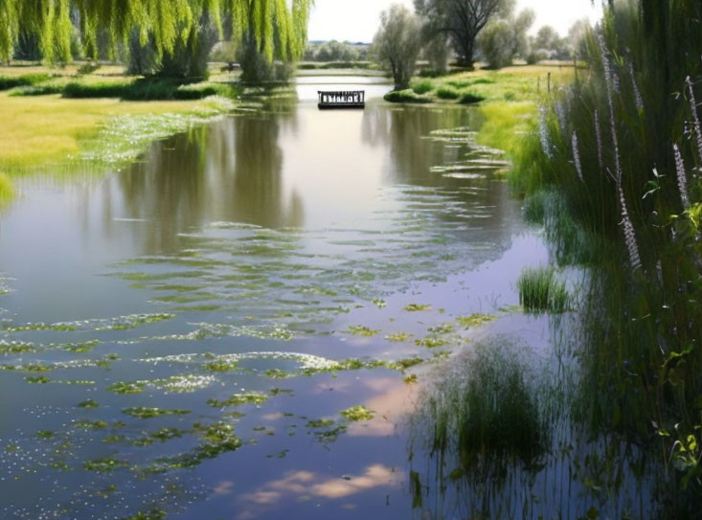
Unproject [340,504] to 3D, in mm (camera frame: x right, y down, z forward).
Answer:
(-50, 1162, 4912)

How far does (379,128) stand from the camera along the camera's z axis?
31015 millimetres

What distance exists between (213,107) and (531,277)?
106 ft

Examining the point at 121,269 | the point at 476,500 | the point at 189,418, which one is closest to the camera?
the point at 476,500

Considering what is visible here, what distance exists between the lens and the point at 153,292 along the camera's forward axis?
932 centimetres

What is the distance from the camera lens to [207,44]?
5337 centimetres

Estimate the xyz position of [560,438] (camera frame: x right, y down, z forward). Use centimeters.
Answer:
(109, 93, 539)

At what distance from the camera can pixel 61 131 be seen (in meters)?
26.0

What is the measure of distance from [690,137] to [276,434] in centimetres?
274

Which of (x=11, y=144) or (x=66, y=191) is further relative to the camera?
(x=11, y=144)

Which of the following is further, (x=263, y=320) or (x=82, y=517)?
(x=263, y=320)

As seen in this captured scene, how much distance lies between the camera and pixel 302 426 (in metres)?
5.93

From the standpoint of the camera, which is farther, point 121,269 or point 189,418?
point 121,269

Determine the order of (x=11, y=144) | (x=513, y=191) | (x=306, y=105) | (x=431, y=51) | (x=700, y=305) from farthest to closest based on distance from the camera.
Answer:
1. (x=431, y=51)
2. (x=306, y=105)
3. (x=11, y=144)
4. (x=513, y=191)
5. (x=700, y=305)

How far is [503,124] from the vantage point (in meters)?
26.7

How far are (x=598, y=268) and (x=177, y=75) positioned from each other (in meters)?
45.8

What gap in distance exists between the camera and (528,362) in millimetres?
6610

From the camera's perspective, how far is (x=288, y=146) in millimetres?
25228

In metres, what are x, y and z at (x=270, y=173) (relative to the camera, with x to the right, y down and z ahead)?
(-1.51, -1.62, 19.35)

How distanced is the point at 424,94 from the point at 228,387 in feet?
143

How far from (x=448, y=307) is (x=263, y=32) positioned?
3819 mm

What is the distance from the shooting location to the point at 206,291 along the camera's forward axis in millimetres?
9396

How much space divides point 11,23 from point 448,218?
8915mm
